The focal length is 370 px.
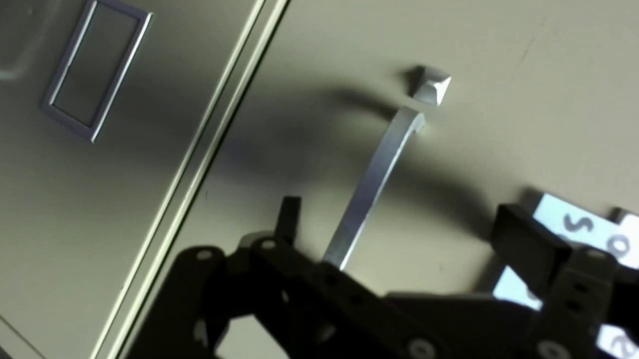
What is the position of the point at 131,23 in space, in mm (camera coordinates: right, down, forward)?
(-127, -105, 244)

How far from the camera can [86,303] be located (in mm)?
234

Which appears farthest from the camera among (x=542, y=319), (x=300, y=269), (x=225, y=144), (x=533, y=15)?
(x=225, y=144)

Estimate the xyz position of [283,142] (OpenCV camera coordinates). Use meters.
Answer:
(-0.021, -0.021, 0.203)

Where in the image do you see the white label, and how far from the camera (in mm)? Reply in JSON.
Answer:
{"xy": [598, 231], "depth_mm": 152}

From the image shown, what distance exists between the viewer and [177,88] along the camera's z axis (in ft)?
0.743

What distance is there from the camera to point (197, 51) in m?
0.224

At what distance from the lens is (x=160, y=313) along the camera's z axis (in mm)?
87

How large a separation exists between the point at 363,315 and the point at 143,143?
0.662ft

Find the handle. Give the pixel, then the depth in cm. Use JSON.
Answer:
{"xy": [372, 184], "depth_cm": 14.7}

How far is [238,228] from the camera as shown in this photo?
0.682 ft

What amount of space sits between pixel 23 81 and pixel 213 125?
17.4 cm

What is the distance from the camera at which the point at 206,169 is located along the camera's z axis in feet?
0.717

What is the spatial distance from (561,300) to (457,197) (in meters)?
0.089

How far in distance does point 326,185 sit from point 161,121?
11.5 centimetres

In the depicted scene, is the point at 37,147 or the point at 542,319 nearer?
the point at 542,319

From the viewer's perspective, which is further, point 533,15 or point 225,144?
point 225,144

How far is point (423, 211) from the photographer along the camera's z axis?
17.5 cm

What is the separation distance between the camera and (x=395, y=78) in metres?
0.186
